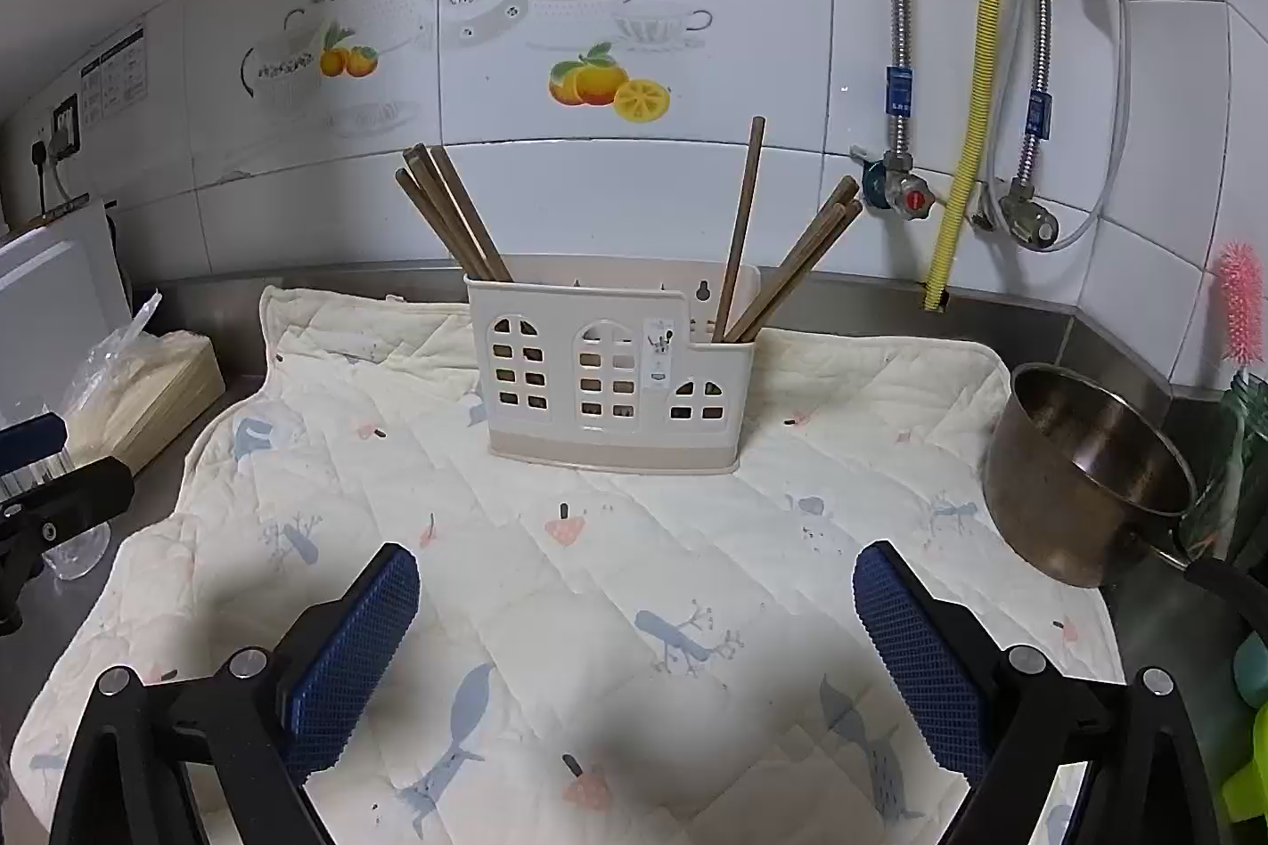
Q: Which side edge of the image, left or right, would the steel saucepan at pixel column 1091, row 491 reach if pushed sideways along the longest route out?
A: Left.
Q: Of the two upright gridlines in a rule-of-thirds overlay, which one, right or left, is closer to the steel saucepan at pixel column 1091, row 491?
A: Right.
